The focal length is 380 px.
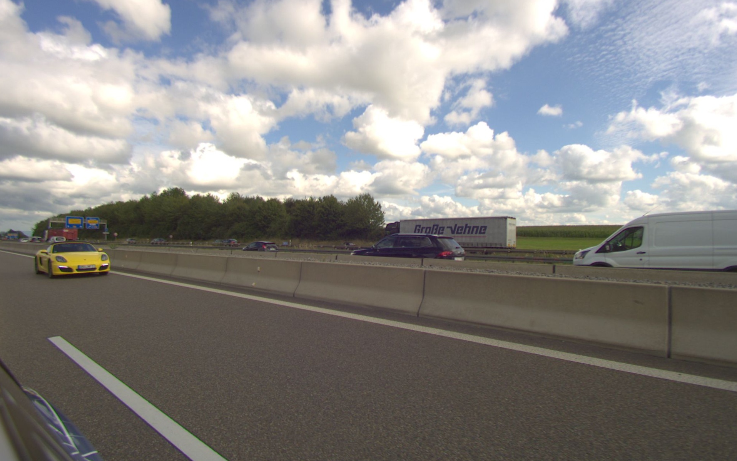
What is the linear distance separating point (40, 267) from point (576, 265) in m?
18.9

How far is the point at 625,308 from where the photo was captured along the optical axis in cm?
499

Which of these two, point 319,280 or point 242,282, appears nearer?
point 319,280

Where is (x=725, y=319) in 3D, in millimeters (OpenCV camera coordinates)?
(3981, 961, 4346)

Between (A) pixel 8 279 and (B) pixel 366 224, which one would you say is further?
(B) pixel 366 224

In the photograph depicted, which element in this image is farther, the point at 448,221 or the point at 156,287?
the point at 448,221

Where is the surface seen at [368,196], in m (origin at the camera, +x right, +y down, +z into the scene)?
(0.08, -5.62, 65.61)

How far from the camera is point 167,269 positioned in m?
14.0

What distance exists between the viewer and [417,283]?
23.0 feet

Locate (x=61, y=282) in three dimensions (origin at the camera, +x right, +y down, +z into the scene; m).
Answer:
(-10.04, 1.65, 12.42)

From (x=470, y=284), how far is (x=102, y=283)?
11845 mm

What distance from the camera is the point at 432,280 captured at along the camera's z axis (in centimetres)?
687

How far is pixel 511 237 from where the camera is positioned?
3929 centimetres

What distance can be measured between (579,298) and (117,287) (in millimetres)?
11743

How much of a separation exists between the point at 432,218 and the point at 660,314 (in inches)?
1609

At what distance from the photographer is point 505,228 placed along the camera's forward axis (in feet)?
130

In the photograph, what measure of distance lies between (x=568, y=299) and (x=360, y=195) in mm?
60473

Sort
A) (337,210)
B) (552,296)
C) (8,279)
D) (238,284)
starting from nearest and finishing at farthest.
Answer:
1. (552,296)
2. (238,284)
3. (8,279)
4. (337,210)

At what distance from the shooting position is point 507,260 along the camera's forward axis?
36.1ft

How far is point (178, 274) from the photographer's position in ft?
43.2

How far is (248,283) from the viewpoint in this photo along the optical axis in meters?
10.4

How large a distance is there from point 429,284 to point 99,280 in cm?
1194

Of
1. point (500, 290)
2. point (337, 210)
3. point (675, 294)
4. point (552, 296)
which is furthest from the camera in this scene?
point (337, 210)
